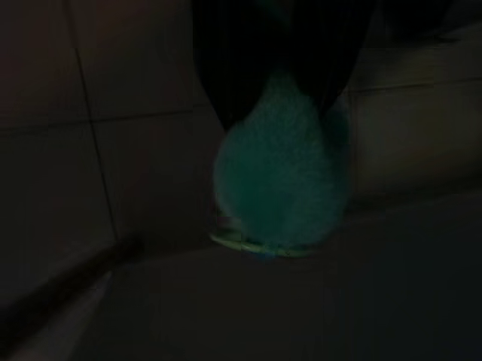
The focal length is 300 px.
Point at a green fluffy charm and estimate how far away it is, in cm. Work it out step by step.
Location: (282, 165)
Edge pixels: (281, 68), (281, 254)
Span in pixels = 254 - 68 = 186 px
Actual span: about 5.5 cm
Depth = focal length * actual span / span in pixels = 300 * 5.5 / 186 = 8.9 cm
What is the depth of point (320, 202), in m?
0.083
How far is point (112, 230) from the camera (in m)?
0.609
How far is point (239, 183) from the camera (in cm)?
8.7
